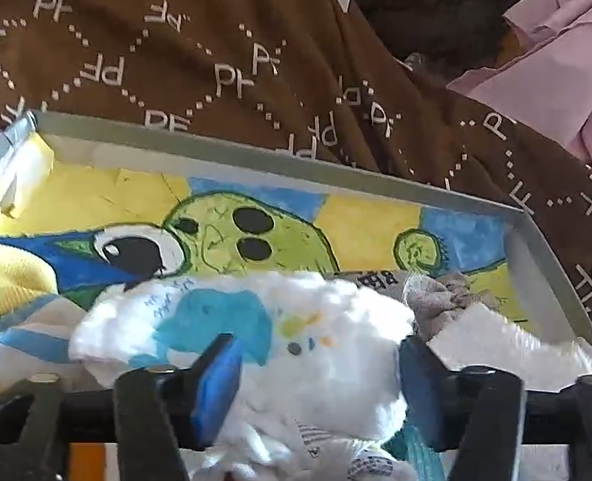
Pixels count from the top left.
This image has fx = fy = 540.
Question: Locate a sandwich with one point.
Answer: Not in frame.

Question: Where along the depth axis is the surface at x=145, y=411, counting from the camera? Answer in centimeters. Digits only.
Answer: 8.4

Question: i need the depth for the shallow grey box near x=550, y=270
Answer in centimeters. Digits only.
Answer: 33.3

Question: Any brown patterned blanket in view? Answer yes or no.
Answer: Yes.

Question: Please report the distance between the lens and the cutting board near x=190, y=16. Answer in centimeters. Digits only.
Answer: Not visible.

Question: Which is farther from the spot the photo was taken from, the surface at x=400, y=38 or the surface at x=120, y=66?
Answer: surface at x=400, y=38

